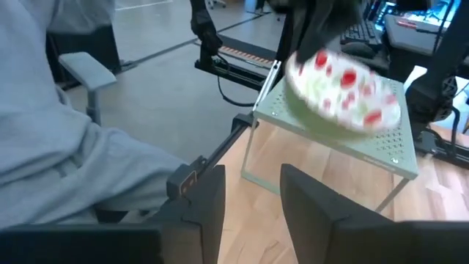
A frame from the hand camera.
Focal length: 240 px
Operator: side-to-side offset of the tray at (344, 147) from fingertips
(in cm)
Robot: Right 14.5 cm
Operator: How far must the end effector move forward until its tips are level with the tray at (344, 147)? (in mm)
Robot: 208 mm
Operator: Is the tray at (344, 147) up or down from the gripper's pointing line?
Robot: Down
